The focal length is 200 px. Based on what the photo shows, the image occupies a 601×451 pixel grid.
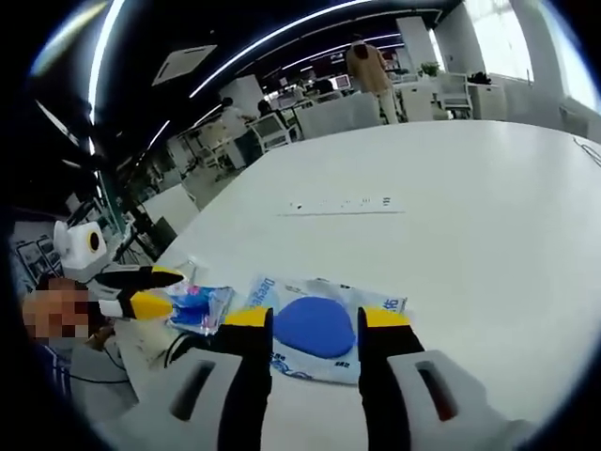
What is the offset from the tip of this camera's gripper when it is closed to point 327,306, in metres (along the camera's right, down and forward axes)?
(0.009, 0.055, 0.101)

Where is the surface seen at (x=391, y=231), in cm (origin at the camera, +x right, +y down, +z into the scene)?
(13.2, 2.2, 30.8)

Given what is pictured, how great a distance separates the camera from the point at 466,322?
14.9 centimetres

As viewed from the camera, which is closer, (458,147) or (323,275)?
(323,275)

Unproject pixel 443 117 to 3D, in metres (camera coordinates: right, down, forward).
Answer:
(1.952, -1.475, 2.159)

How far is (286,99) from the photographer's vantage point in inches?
120.26

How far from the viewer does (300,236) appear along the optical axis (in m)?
0.384

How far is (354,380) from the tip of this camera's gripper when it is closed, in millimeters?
116

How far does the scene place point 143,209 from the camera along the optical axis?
628 millimetres

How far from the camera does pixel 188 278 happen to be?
1.167 ft

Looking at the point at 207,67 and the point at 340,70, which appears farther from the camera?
the point at 207,67

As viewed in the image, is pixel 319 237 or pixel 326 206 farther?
pixel 326 206

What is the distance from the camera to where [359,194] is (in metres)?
0.425

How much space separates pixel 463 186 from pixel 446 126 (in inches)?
17.82

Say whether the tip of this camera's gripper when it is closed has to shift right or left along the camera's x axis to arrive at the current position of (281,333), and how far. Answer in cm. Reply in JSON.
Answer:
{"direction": "left", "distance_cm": 4.9}

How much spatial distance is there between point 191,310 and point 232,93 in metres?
5.623

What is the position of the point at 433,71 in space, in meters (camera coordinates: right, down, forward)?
(1.896, -2.267, 1.989)

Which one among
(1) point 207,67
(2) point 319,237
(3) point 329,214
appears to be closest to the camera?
(2) point 319,237

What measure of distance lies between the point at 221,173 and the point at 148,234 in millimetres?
4368

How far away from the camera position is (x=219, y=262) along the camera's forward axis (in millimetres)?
412

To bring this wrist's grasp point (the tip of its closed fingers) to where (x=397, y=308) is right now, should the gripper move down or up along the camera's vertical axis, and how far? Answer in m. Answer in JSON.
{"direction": "down", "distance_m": 0.041}

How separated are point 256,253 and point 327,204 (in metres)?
0.185

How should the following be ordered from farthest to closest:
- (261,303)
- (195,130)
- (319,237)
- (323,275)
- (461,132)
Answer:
(195,130) → (461,132) → (319,237) → (323,275) → (261,303)

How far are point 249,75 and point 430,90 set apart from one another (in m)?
4.550

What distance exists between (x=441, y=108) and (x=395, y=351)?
3163 mm

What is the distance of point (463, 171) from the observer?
0.348 m

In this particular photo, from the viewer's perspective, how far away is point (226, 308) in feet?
0.957
